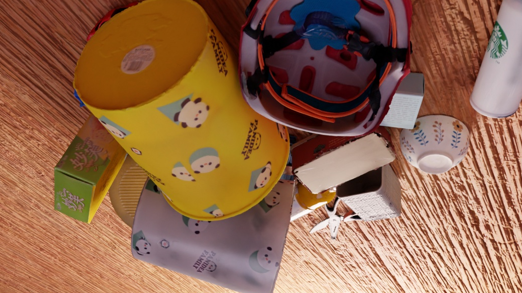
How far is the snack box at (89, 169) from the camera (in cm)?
82.4
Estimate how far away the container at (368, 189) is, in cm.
87.4
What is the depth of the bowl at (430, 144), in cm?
77.7
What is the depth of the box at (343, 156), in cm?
79.2
